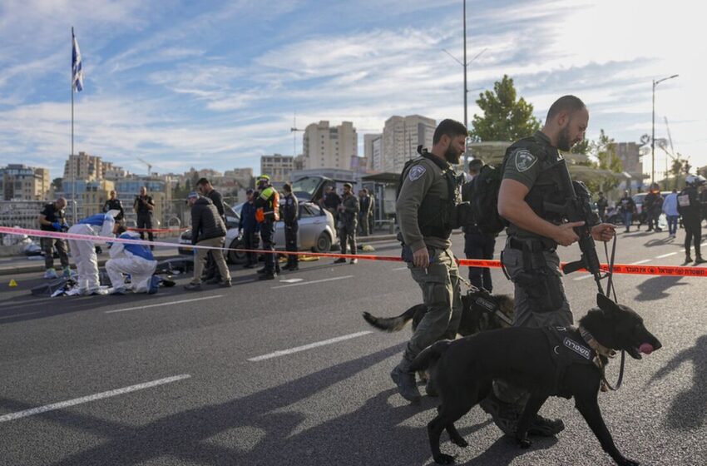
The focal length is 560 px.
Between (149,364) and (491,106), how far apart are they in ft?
115

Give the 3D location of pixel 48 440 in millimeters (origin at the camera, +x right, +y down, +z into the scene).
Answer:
(-1863, 1269, 3430)

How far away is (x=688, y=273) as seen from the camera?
14.4ft

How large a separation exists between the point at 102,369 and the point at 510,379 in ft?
12.2

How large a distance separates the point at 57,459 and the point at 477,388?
2.37 metres

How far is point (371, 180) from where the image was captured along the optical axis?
2617cm

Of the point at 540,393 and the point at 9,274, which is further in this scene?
the point at 9,274

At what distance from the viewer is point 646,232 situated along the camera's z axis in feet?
77.2

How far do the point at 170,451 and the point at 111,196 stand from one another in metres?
13.7

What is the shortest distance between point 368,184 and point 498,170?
925 inches

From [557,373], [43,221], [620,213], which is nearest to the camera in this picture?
[557,373]

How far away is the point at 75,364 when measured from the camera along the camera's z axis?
516 centimetres

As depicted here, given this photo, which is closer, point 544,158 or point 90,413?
point 544,158

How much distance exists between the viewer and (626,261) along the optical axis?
1260 centimetres

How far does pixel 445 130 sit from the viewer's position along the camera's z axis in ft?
13.0

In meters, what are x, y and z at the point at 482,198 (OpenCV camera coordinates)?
(0.79, -0.21, 3.41)

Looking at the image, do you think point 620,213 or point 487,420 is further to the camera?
point 620,213

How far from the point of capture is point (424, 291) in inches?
157

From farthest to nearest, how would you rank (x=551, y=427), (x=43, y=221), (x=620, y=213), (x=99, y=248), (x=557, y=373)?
(x=620, y=213), (x=99, y=248), (x=43, y=221), (x=551, y=427), (x=557, y=373)

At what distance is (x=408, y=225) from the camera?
3777 mm

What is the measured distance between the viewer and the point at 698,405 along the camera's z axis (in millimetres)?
3809

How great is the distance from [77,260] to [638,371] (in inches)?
334

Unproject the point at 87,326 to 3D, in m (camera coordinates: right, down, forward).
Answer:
(-3.24, 1.14, 6.83)
